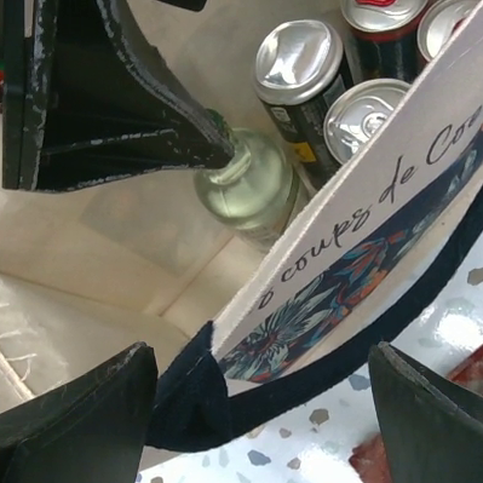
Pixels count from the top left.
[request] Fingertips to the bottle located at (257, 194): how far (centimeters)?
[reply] 16.9 cm
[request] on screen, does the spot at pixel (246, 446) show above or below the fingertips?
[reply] below
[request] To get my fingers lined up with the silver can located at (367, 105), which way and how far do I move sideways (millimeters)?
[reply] 56 mm right
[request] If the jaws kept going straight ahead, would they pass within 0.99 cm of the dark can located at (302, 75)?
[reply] no
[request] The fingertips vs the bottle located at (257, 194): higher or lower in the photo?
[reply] lower
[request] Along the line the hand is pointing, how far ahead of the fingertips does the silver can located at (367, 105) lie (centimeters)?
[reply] 15.8 cm
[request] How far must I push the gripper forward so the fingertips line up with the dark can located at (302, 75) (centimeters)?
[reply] 18.3 cm
